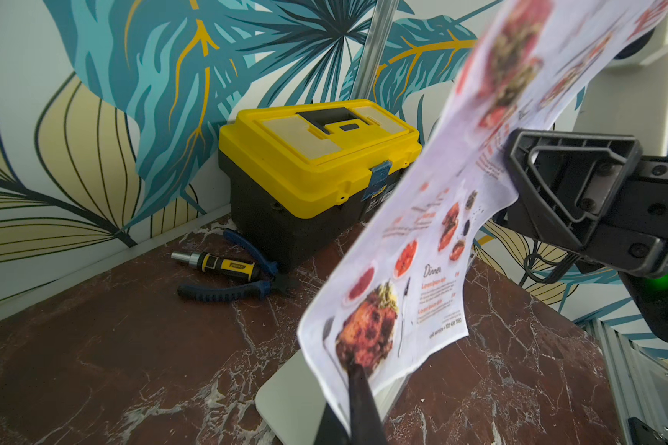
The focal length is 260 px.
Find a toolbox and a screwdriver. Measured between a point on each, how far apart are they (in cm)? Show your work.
Toolbox: at (315, 161), depth ≈ 31.5 cm
Screwdriver: at (241, 270), depth ≈ 35.7 cm
Gap in the image plane ≈ 17.0 cm
Depth gap = 35.7 - 31.5 = 4.2 cm
Distance = √(gap in the image plane² + depth gap²) = √(17.0² + 4.2²) = 17.5 cm
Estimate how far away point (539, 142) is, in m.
0.136
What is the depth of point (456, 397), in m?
0.361
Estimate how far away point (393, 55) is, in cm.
59.8
